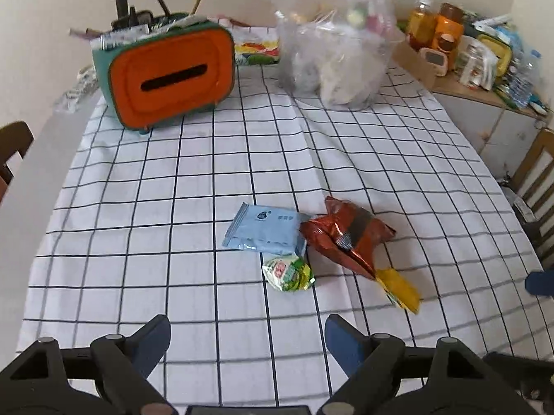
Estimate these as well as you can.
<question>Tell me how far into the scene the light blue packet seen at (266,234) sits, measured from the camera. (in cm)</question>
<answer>31.3</answer>
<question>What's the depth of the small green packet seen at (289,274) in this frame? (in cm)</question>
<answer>28.8</answer>
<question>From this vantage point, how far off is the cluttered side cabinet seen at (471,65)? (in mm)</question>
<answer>513</answer>
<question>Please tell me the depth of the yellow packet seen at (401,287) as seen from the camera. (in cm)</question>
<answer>26.2</answer>
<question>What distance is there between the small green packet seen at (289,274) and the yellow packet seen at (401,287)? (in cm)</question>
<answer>10.7</answer>
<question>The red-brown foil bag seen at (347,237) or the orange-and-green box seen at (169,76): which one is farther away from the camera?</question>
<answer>orange-and-green box</answer>
